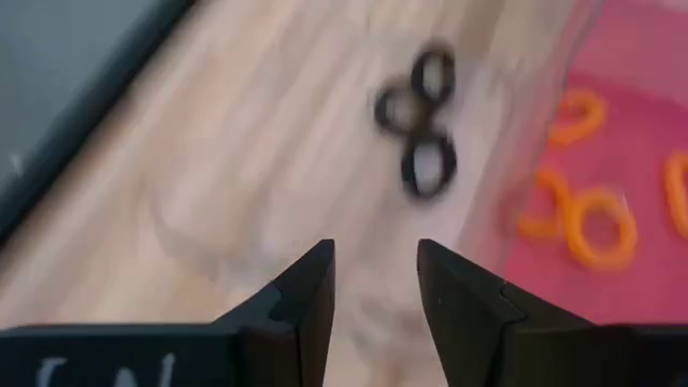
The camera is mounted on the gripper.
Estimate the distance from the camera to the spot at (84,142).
Approx. 30.2 centimetres.
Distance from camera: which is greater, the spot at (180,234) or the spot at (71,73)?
The spot at (71,73).
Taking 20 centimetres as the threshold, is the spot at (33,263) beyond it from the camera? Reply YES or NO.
YES.
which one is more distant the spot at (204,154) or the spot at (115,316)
The spot at (204,154).
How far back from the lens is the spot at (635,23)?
Approx. 23.7 centimetres.
